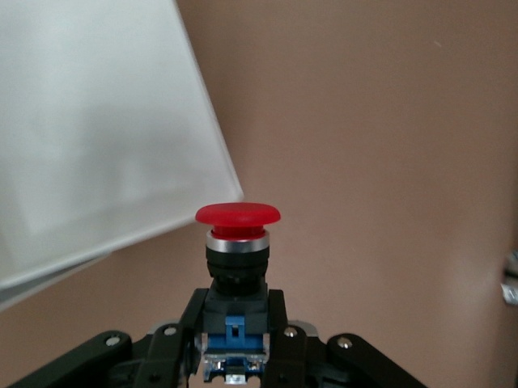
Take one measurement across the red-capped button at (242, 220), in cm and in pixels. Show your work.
Actual size ≈ 3.8 cm
Edge pixels: (197, 220), (278, 220)
Apparent size = 278 − 197 = 81 px
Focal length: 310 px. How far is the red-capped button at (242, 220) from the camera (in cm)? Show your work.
Depth = focal length × actual size ÷ apparent size = 310 × 3.8 ÷ 81 = 14.5 cm
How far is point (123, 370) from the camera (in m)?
0.104
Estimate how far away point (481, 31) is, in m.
0.457
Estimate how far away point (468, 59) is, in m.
0.455
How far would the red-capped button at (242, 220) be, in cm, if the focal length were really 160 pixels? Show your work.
Depth = focal length × actual size ÷ apparent size = 160 × 3.8 ÷ 81 = 7.5 cm
